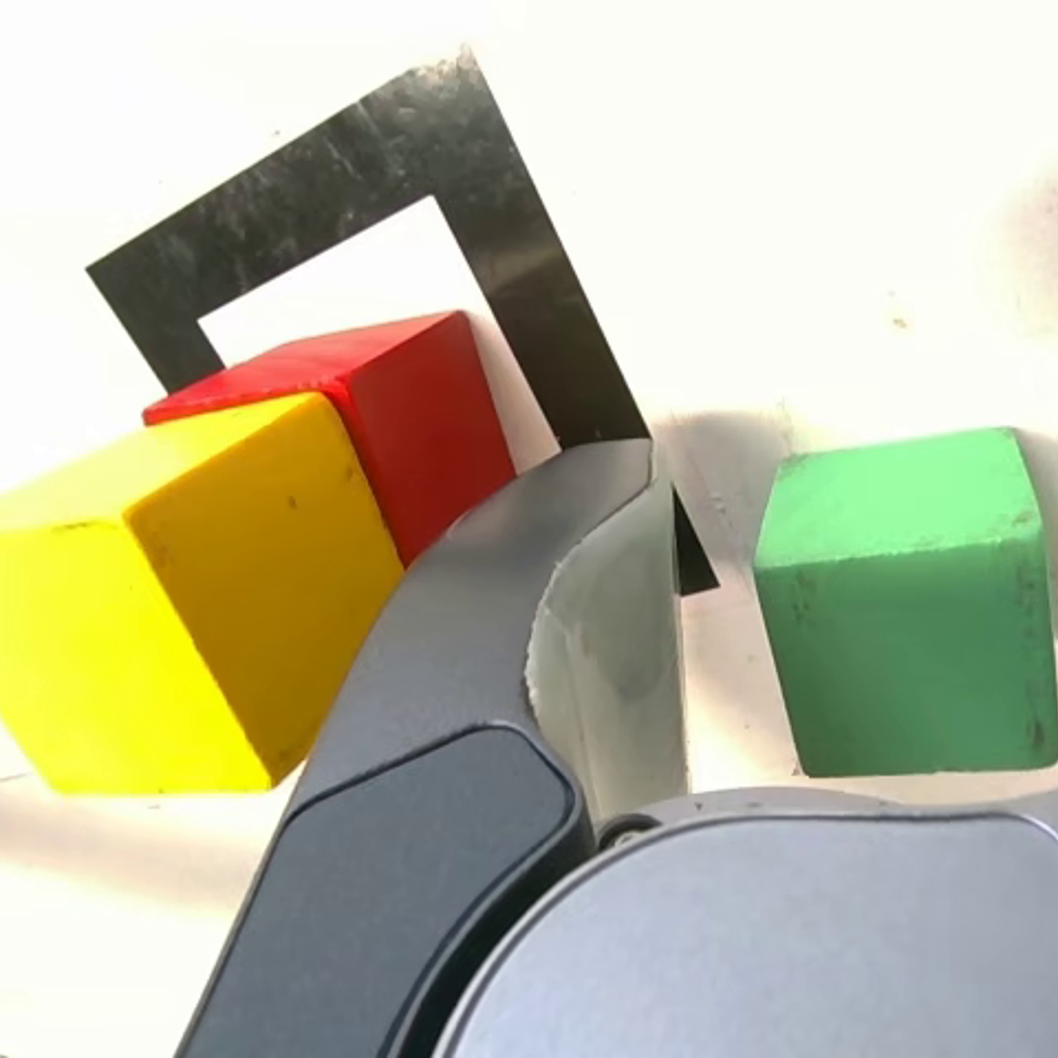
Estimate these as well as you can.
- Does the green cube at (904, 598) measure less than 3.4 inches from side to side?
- yes
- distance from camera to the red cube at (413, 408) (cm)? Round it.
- 14 centimeters
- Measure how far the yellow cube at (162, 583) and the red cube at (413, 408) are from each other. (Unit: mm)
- 54 millimeters
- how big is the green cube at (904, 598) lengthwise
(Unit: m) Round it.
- 0.06 meters
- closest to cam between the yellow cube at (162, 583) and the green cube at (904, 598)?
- the yellow cube
